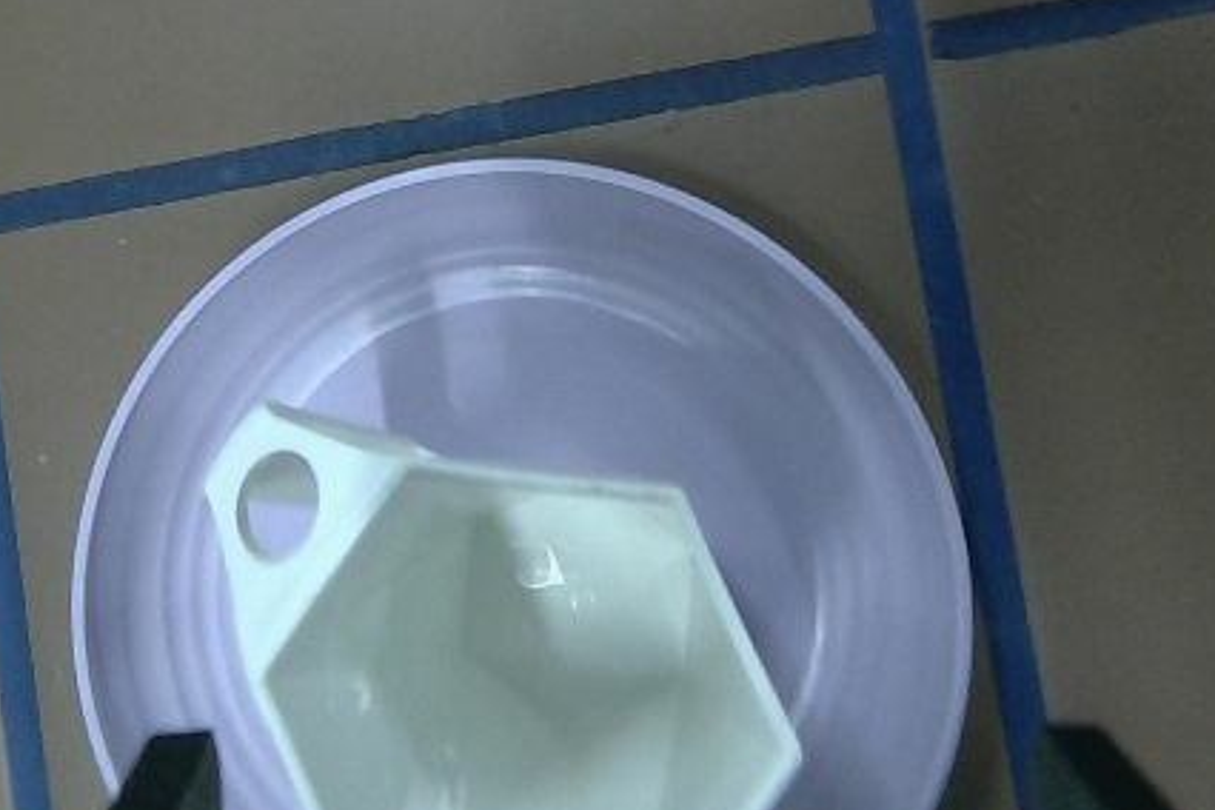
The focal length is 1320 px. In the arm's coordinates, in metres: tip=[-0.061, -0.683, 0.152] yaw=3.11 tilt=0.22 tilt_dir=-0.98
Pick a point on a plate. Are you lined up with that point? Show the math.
Plate: at (837, 432)
Where the gripper would land: (667, 556)
Gap right in the picture ≈ 0.039 m
Gap up in the picture ≈ 0.029 m
Picture right, in the arm's axes = (cos(yaw), sin(yaw)) = (cos(3.11), sin(3.11)) = (-1.000, 0.032)
Picture up, in the arm's axes = (-sin(yaw), cos(yaw)) = (-0.032, -1.000)
Move = gap right × picture right + gap up × picture up = 0.039 × (-1.000, 0.032) + 0.029 × (-0.032, -1.000) = (-0.040, -0.028) m
Goal = tip + move = (-0.061, -0.683) + (-0.040, -0.028) = (-0.101, -0.711) m
Length of the move = √((-0.040)² + (-0.028)²) = 0.049 m
Lined up (within 0.02 m)? 0.049 ≥ 0.02, so no
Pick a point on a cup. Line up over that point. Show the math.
Cup: at (506, 717)
Where the gripper would land: (667, 556)
Gap right in the picture ≈ -0.038 m
Gap up in the picture ≈ -0.037 m
Picture right, in the arm's axes = (cos(yaw), sin(yaw)) = (cos(3.11), sin(3.11)) = (-1.000, 0.032)
Picture up, in the arm's axes = (-sin(yaw), cos(yaw)) = (-0.032, -1.000)
Move = gap right × picture right + gap up × picture up = -0.038 × (-1.000, 0.032) + (-0.037) × (-0.032, -1.000) = (0.039, 0.036) m
Goal = tip + move = (-0.061, -0.683) + (0.039, 0.036) = (-0.022, -0.647) m
Length of the move = √(0.039² + 0.036²) = 0.053 m
Lined up before the move (within 0.02 m)? 0.053 ≥ 0.02, so no
